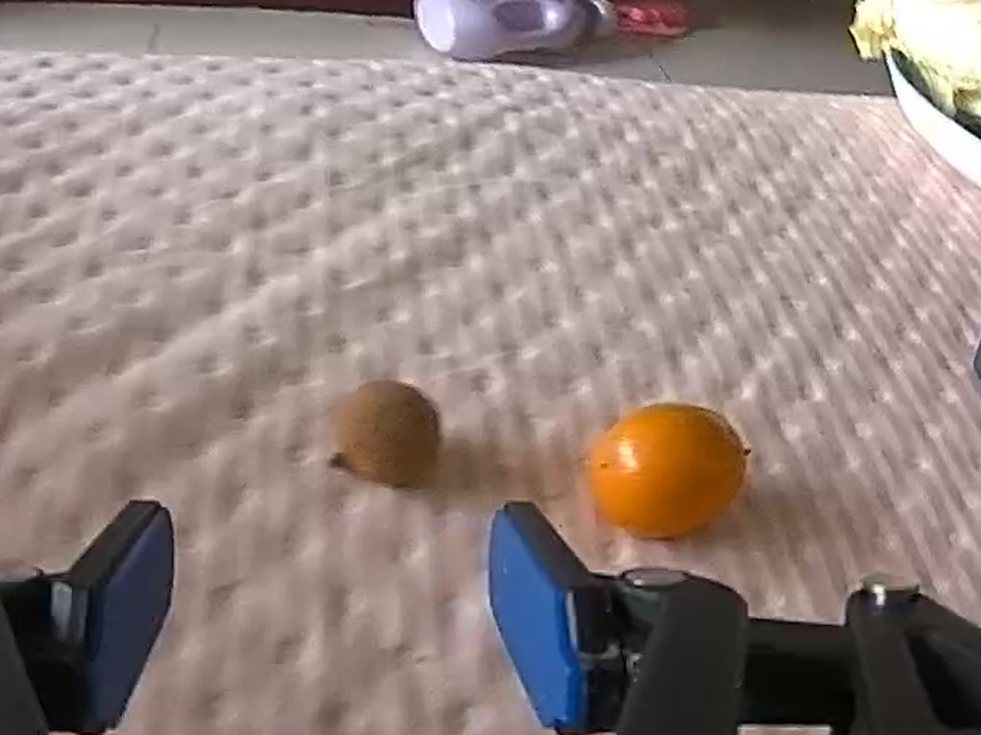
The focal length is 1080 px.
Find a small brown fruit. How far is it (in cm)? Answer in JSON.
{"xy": [387, 433], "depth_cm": 25.3}
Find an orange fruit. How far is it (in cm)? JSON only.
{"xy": [667, 472], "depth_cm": 23.7}
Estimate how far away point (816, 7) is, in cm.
216.3
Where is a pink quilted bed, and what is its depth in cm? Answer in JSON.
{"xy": [50, 268], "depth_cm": 32.1}
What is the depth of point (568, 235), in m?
0.36
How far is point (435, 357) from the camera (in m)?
0.30
